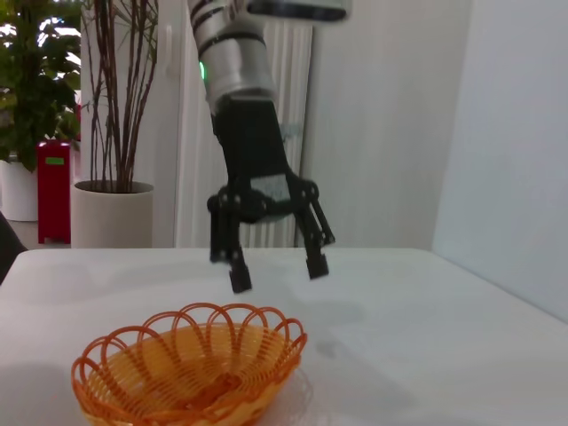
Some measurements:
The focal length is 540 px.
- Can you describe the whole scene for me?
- A robot arm in grey and black reaches down over a white tabletop, its gripper open above and beside an orange woven basket. Behind the table are potted plants, a red object and pale vertical panels or curtains. A plain light-coloured wall or panel stands on the right.
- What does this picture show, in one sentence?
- A robot arm with a dark two-fingered gripper hangs over a white table beside a woven basket, with potted plants in the background.
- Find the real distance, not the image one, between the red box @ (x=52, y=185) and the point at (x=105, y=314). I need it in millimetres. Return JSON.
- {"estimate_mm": 2897}
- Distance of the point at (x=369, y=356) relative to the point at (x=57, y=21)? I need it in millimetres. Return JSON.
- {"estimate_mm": 3186}
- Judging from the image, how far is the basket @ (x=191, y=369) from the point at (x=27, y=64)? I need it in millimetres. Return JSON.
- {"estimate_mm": 3157}
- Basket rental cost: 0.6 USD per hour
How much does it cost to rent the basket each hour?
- Renting the basket costs 0.6 USD per hour.
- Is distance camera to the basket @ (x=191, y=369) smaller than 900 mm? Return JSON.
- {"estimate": true}
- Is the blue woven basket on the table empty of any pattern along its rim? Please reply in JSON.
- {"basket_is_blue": false, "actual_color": "orange-yellow", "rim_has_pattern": true, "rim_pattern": "looped arches"}
